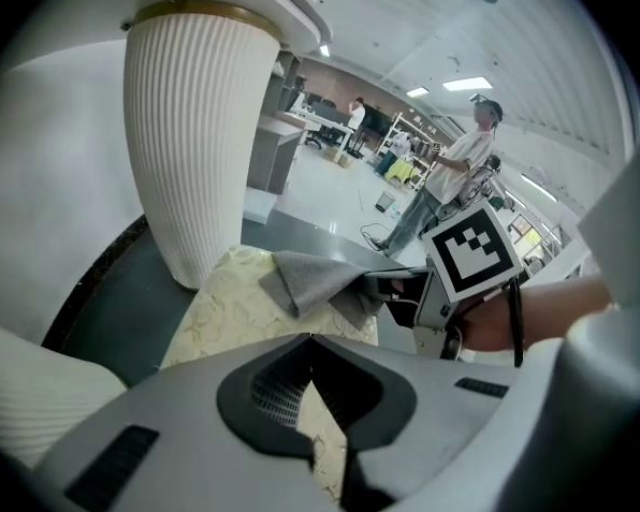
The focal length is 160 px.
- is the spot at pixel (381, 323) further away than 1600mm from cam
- no
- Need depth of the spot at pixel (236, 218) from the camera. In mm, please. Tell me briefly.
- The distance between the lens and the spot at pixel (236, 218) is 420mm.
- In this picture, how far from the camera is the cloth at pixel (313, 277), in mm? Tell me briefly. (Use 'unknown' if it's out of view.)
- The distance between the lens and the cloth at pixel (313, 277) is 211mm.
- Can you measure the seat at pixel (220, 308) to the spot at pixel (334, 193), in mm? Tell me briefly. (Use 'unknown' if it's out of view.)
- The distance separating the seat at pixel (220, 308) and the spot at pixel (334, 193) is roughly 2333mm.
